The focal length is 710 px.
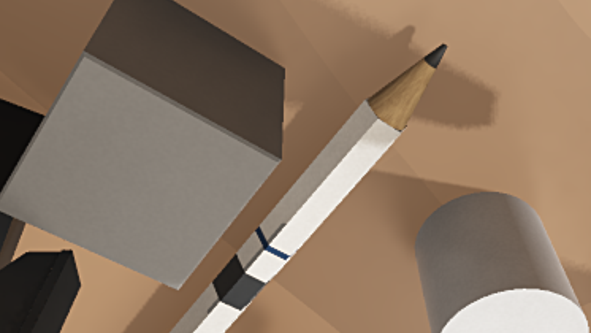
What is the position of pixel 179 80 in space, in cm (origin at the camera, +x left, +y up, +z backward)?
(1.8, 1.3, -11.1)

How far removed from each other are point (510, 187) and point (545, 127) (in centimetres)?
1.6

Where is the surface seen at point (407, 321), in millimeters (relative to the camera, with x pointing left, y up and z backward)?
(-28, -39, -178)

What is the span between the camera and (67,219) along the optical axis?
0.117m

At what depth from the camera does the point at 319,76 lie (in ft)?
0.456

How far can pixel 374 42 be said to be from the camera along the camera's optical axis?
135 millimetres

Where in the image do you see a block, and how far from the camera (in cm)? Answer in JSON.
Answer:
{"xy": [152, 138], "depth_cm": 10.8}

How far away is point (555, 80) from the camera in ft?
0.456

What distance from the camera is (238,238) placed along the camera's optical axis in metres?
0.162

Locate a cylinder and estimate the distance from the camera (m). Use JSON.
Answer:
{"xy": [496, 295], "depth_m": 0.131}

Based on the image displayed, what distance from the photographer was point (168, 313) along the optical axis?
0.175 meters

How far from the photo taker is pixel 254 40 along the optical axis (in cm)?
13.5

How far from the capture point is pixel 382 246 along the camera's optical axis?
0.537 feet

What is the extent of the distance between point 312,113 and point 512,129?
4.2 cm

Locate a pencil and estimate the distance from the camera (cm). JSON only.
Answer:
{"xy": [278, 237], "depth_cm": 14.9}
